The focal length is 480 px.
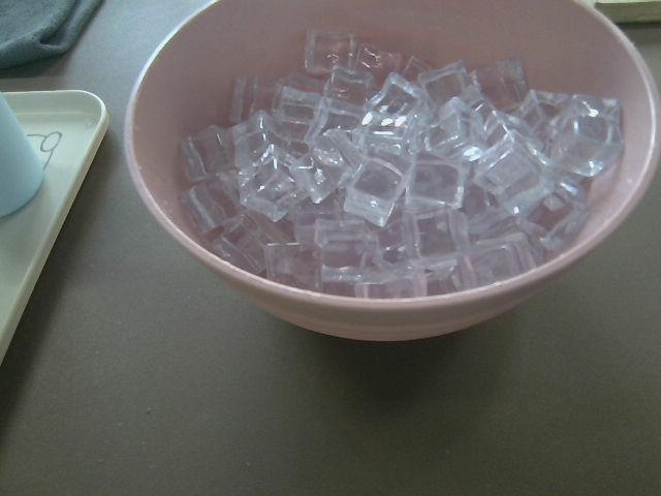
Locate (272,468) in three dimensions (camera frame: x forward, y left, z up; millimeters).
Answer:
(203, 25, -92)

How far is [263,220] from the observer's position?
202 millimetres

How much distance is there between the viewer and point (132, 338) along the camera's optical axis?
24.1 cm

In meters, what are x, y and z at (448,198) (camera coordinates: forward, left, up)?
(0.193, -0.047, 0.021)

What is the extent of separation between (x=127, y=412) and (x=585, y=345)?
8.41 inches

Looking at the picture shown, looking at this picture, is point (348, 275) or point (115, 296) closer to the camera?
point (348, 275)

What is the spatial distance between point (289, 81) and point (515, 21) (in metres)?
0.115

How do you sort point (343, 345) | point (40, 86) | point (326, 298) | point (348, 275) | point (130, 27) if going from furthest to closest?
1. point (130, 27)
2. point (40, 86)
3. point (343, 345)
4. point (348, 275)
5. point (326, 298)

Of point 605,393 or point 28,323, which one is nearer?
point 605,393

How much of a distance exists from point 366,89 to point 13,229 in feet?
0.720

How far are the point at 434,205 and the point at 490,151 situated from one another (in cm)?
3.3

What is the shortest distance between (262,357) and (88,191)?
0.161m

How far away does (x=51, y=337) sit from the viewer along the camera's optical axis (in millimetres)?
244

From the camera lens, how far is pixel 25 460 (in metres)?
0.212

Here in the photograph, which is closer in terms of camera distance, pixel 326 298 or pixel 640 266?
pixel 326 298

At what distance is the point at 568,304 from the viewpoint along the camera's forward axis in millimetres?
234

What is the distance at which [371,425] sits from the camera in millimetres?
210

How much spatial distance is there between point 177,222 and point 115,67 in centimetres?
25.3

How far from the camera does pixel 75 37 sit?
1.282 ft

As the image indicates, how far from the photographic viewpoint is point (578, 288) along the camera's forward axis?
0.783 feet

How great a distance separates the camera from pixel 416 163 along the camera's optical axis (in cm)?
19.8

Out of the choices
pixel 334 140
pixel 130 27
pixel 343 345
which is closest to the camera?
pixel 334 140

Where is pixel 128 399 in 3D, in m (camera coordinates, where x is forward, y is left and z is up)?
(0.224, 0.094, -0.069)
